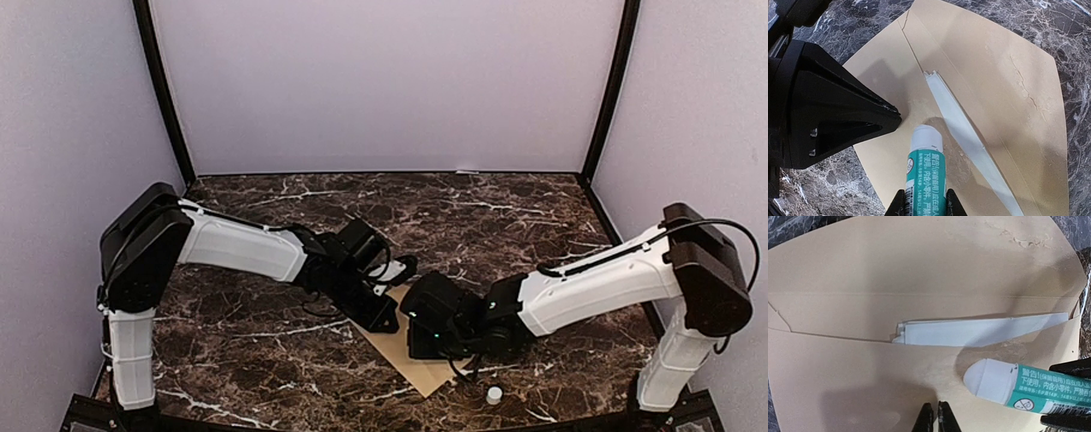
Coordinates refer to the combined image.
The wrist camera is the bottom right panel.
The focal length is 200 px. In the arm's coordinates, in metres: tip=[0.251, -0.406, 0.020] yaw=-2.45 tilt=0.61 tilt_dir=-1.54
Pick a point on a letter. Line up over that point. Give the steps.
Letter: at (983, 331)
Going straight down, the gripper lands at: (932, 406)
Error right in the image ≈ 0.030 m
Error up in the image ≈ 0.038 m
Image right, in the arm's axes = (cos(yaw), sin(yaw)) = (cos(-2.45), sin(-2.45)) = (-0.770, -0.638)
Image up, in the arm's axes = (-sin(yaw), cos(yaw)) = (0.638, -0.770)
Move = error right · image right + error up · image up = 0.030 · (-0.770, -0.638) + 0.038 · (0.638, -0.770) = (0.001, -0.048) m
Target = tip + move = (0.251, -0.406) + (0.001, -0.048) = (0.252, -0.454) m
Distance to move = √(0.001² + (-0.048)²) = 0.048 m
Lined up already (within 0.02 m)? 0.048 ≥ 0.02, so no
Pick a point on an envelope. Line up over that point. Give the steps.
Envelope: at (865, 278)
Going straight down, the gripper lands at: (932, 406)
Error right in the image ≈ -0.032 m
Error up in the image ≈ 0.065 m
Image right, in the arm's axes = (cos(yaw), sin(yaw)) = (cos(-2.45), sin(-2.45)) = (-0.770, -0.638)
Image up, in the arm's axes = (-sin(yaw), cos(yaw)) = (0.638, -0.770)
Move = error right · image right + error up · image up = -0.032 · (-0.770, -0.638) + 0.065 · (0.638, -0.770) = (0.066, -0.030) m
Target = tip + move = (0.251, -0.406) + (0.066, -0.030) = (0.317, -0.436) m
Distance to move = √(0.066² + (-0.030)²) = 0.072 m
Lined up already (within 0.02 m)? 0.072 ≥ 0.02, so no
